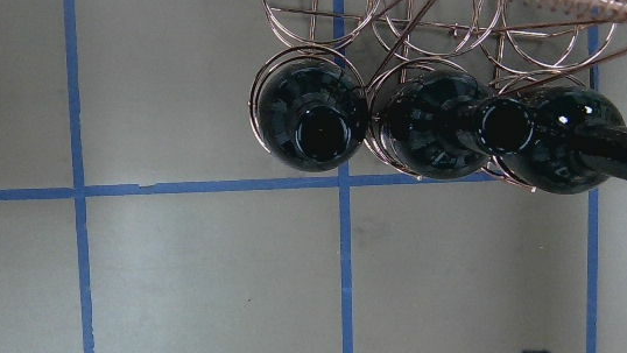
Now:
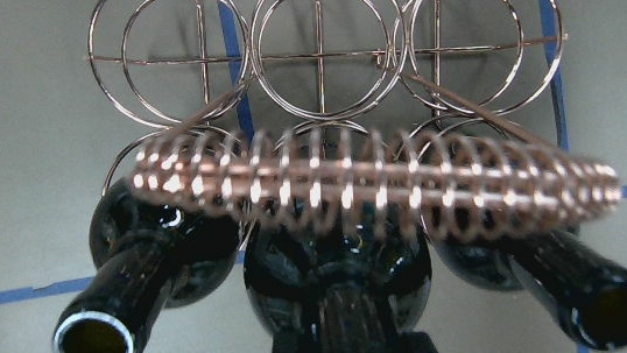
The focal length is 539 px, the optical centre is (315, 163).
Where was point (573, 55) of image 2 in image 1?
[611, 51]
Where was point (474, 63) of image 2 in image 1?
[531, 46]
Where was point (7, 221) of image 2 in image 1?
[127, 125]
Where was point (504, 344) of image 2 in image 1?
[526, 286]
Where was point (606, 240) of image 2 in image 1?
[620, 208]
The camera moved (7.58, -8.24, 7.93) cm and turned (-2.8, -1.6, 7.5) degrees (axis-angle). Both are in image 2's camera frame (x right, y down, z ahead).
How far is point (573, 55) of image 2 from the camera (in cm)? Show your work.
Match in image 1: (611, 51)
Lens distortion: small
With the camera's turn undone = (611, 51) rotated by (2.8, 1.6, -7.5) degrees = (615, -19)
Shift in y = -19 - 55 = -74 px
Pixels from centre = -19 - 163 = -182 px
Depth = (focal length × move down - pixels from centre × move ahead) / shift = (539 × (-8.24) - (-182) × 7.93) / (-74) = (-4441.36 - (-1443.26)) / (-74) = -2998.1 / (-74) = 40.5 cm
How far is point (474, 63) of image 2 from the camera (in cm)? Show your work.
Match in image 1: (531, 46)
Lens distortion: small
With the camera's turn undone = (531, 46) rotated by (2.8, 1.6, -7.5) degrees = (532, -12)
Shift in y = -12 - 63 = -75 px
Pixels from centre = -12 - 163 = -175 px
Depth = (focal length × move down - pixels from centre × move ahead) / shift = (539 × (-8.24) - (-175) × 7.93) / (-75) = (-4441.36 - (-1387.75)) / (-75) = -3053.61 / (-75) = 40.7 cm
